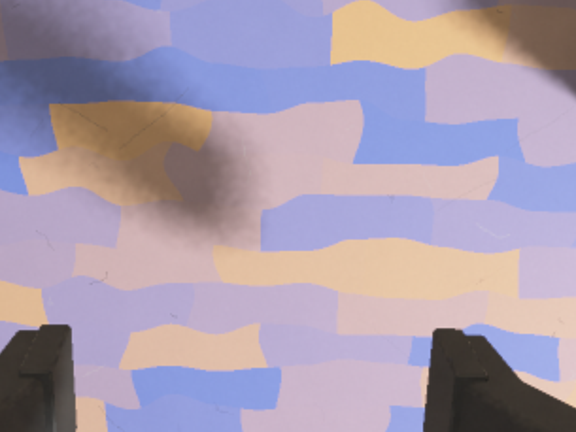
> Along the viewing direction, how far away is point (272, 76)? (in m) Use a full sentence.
From the viewpoint of this photo, point (272, 76) is 0.200 m away.
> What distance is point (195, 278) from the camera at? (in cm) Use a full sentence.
Point (195, 278) has a depth from the camera of 21.4 cm.
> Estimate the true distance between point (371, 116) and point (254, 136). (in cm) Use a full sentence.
The real-world distance between point (371, 116) and point (254, 136) is approximately 2.7 cm.
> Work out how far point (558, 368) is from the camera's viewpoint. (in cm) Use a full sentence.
Point (558, 368) appears at a camera distance of 22.1 cm.
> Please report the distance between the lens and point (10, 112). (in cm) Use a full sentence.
Point (10, 112) sits 20.2 cm from the camera.
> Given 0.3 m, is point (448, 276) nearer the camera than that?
yes
